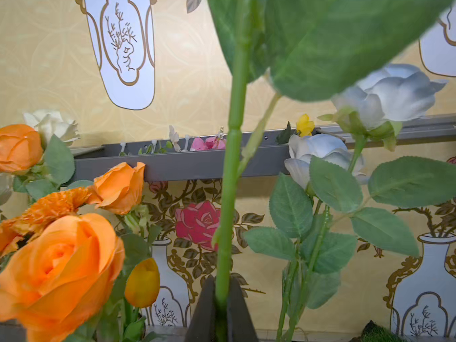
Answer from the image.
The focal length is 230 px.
**How wide should I open the fingers to get around the yellow tulip at <141, 287>? Use cm. No need to be exact.**
3 centimeters.

